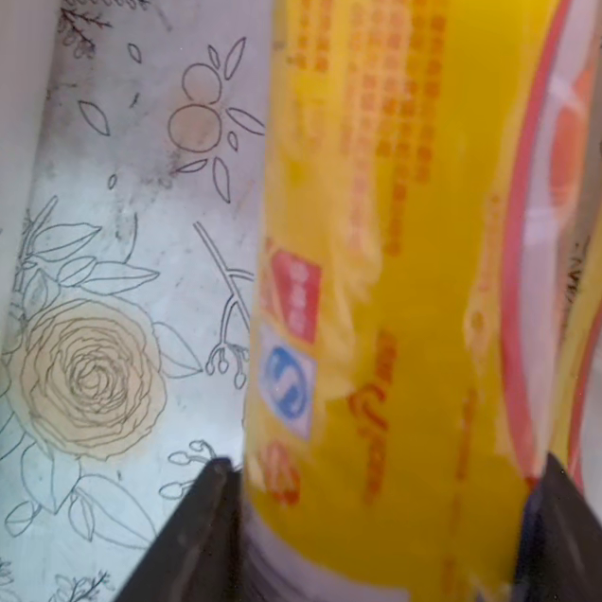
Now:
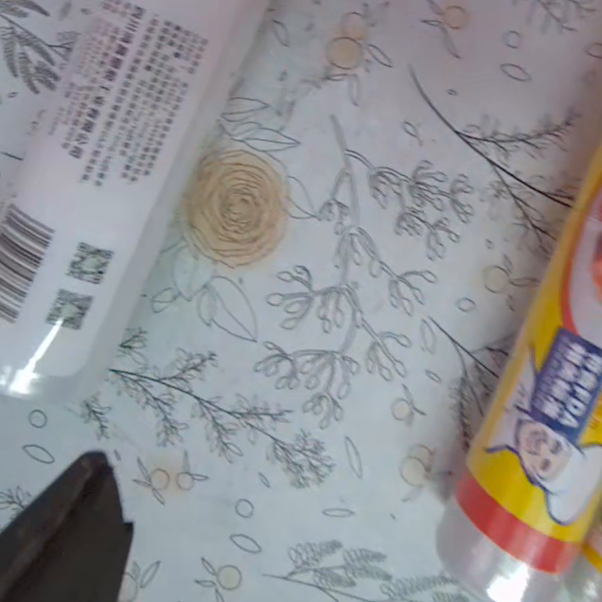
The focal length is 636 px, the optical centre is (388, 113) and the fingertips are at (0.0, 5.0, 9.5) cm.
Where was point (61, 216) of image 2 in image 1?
out of view
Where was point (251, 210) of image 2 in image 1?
[111, 378]
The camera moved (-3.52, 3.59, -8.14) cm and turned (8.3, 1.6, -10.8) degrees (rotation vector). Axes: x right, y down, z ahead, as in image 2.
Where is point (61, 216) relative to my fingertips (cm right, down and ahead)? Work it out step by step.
In image 1: out of view, so can't triangulate
Depth ≈ 17.7 cm
Right of the camera ≈ -9.1 cm
Down from the camera ≈ 2.7 cm
Offset = (right, down, depth) − fingertips = (-9.1, 2.7, 17.7) − (0.0, 5.0, 9.5) = (-9.1, -2.3, 8.2) cm
Would the fingertips close on that exact spot? no
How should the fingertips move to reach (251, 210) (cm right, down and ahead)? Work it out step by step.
In image 1: (111, 378)
Lens distortion: small
With the camera's turn undone = (111, 378) rotated by (-8.3, -1.6, 10.8) degrees = (12, 433)
Parallax in x = 12 − 251 = -239 px
Pixels from centre = 12 − 388 = -376 px
Depth = (focal length × move right − pixels from centre × move ahead) ÷ parallax = (636 × (-3.52) − (-376) × (-8.14)) ÷ (-239) = (-2238.72 − 3060.64) ÷ (-239) = -5299.36 ÷ (-239) = 22.2 cm
Right of the camera ≈ -4.8 cm
Down from the camera ≈ 3.1 cm
Offset = (right, down, depth) − fingertips = (-4.8, 3.1, 22.2) − (0.0, 5.0, 9.5) = (-4.8, -1.9, 12.7) cm
Would the fingertips close on that exact spot? no
